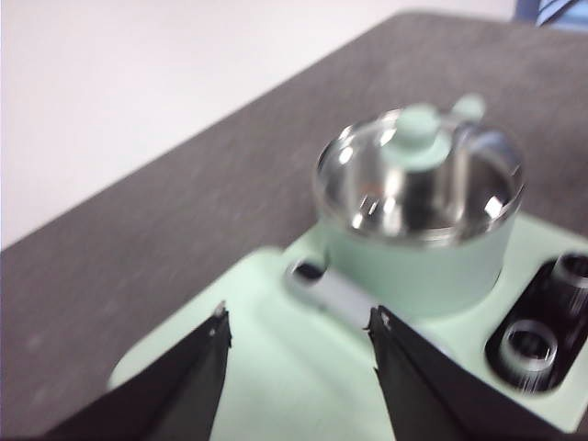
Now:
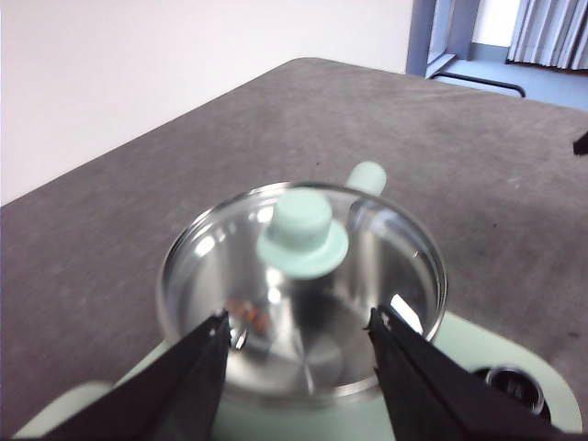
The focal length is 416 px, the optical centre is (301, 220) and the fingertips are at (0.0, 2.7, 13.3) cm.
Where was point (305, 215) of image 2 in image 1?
[419, 125]
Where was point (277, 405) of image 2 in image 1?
[394, 243]
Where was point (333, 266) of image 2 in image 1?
[436, 163]
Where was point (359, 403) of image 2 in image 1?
[447, 248]
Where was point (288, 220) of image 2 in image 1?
[407, 129]
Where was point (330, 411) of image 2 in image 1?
[427, 250]
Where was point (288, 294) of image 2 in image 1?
[400, 202]
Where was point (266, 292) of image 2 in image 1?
[385, 201]
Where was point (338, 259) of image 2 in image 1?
[441, 157]
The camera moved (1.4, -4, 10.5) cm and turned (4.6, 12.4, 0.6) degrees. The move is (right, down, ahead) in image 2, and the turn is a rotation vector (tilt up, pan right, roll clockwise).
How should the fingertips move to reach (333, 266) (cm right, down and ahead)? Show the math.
Match in image 1: (436, 163)
Lens distortion: small
With the camera's turn undone = (436, 163) rotated by (-4.6, -12.4, -0.6) degrees = (341, 198)
Shift in y = 198 - 266 = -68 px
Pixels from centre = 198 - 220 = -22 px
Depth = (focal length × move down - pixels from centre × move ahead) / shift = (416 × (-4) - (-22) × 10.5) / (-68) = (-1664 - (-231)) / (-68) = -1433 / (-68) = 21.1 cm
Right of the camera = (x - centre x) × depth / focal length = (333 - 301) × 21.1 / 416 = 1.6 cm
Down from the camera = (y - centre y) × depth / focal length = (266 - 220) × 21.1 / 416 = 2.3 cm
Offset = (right, down, depth) - fingertips = (1.6, 2.3, 21.1) - (0.0, 2.7, 13.3) = (1.6, -0.4, 7.8) cm
Would the fingertips close on that exact spot? no
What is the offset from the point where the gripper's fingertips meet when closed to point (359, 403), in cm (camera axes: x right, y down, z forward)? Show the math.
Match in image 1: (447, 248)
Lens distortion: small
With the camera's turn undone = (447, 248) rotated by (-4.6, -12.4, -0.6) degrees = (353, 279)
Shift in y = 279 - 403 = -124 px
Pixels from centre = 279 - 220 = 59 px
Depth = (focal length × move down - pixels from centre × move ahead) / shift = (416 × (-4) - 59 × 10.5) / (-124) = (-1664 - 619.5) / (-124) = -2283.5 / (-124) = 18.4 cm
Right of the camera = (x - centre x) × depth / focal length = (359 - 301) × 18.4 / 416 = 2.6 cm
Down from the camera = (y - centre y) × depth / focal length = (403 - 220) × 18.4 / 416 = 8.1 cm
Offset = (right, down, depth) - fingertips = (2.6, 8.1, 18.4) - (0.0, 2.7, 13.3) = (2.6, 5.4, 5.1) cm
Would the fingertips close on that exact spot? no
